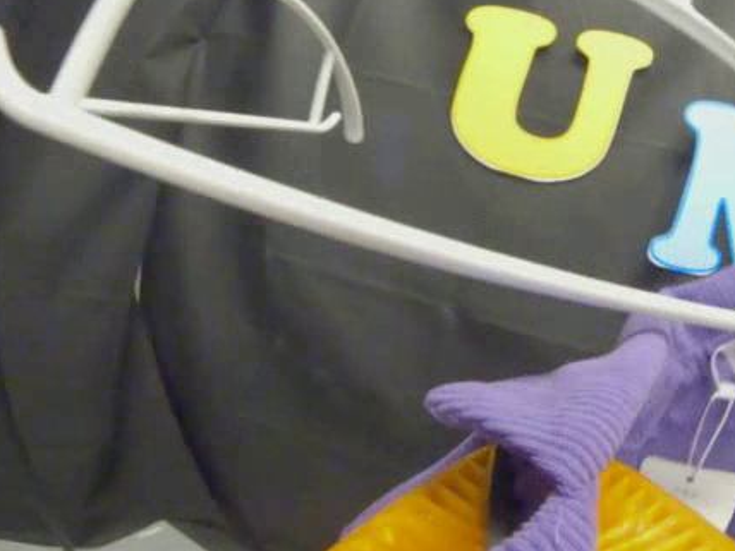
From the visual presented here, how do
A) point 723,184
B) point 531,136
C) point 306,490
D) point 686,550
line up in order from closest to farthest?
point 686,550 < point 723,184 < point 531,136 < point 306,490

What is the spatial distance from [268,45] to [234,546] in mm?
1388

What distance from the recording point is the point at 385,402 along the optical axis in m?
0.99

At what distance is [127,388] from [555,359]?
0.92m

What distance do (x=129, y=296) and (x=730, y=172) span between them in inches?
45.49

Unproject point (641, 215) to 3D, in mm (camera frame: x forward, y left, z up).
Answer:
(788, -432, 98)

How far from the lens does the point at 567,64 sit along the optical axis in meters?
0.83

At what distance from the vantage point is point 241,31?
3.196 ft

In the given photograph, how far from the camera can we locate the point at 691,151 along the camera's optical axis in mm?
748

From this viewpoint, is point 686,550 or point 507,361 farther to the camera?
point 507,361

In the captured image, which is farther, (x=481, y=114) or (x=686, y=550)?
(x=481, y=114)

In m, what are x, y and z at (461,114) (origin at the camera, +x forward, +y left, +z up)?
(0.899, -0.157, 0.316)

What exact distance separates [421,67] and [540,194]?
341 millimetres

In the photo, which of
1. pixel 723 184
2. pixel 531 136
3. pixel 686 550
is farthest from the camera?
pixel 531 136

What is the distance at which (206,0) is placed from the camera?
3.183 ft

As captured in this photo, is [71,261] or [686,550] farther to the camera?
[71,261]

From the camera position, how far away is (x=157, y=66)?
0.95 metres

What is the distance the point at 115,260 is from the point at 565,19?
1.01 metres

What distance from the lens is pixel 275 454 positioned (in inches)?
44.27

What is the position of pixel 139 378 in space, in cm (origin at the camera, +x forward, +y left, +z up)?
(115.9, 52.4, -28.2)

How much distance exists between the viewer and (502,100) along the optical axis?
871 mm

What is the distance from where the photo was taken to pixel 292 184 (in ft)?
3.28

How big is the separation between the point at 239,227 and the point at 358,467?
57.1 centimetres
